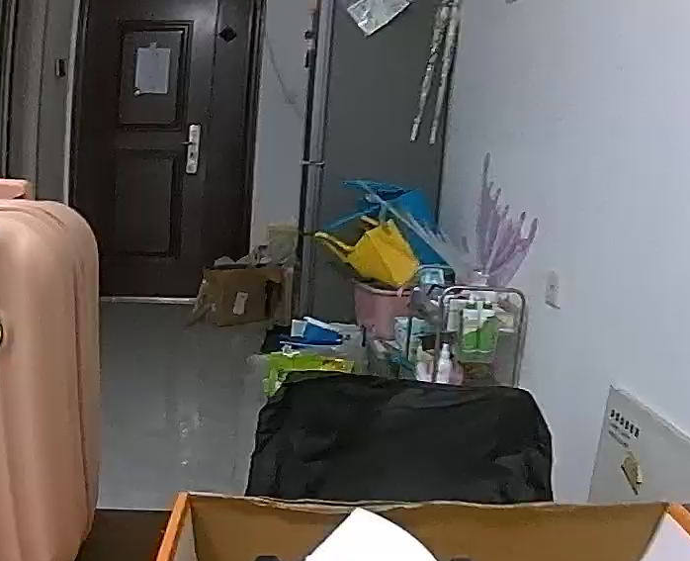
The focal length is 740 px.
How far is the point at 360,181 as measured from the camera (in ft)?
9.133

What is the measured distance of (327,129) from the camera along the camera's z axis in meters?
2.917

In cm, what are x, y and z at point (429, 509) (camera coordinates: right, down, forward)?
(5.2, 13.9, 43.6)

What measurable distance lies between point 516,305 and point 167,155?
10.181ft

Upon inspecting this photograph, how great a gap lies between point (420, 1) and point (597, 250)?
1644mm

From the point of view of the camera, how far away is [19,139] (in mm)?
3604

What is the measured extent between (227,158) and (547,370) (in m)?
3.193

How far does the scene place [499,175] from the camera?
2342 millimetres

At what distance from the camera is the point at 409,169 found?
3.001 m

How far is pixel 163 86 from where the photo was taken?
447.5 cm

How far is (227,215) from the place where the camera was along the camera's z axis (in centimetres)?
469.2

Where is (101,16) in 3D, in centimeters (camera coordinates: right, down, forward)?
(-153.0, -171.3, 432.5)

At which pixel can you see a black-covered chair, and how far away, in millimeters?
(401,439), 1217 millimeters

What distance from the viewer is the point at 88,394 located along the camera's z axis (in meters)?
0.454

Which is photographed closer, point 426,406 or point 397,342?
point 426,406

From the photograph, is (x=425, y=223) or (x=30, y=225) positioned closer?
(x=30, y=225)

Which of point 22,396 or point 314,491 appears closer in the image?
point 22,396

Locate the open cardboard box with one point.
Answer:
[421, 533]

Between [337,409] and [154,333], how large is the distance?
2897mm
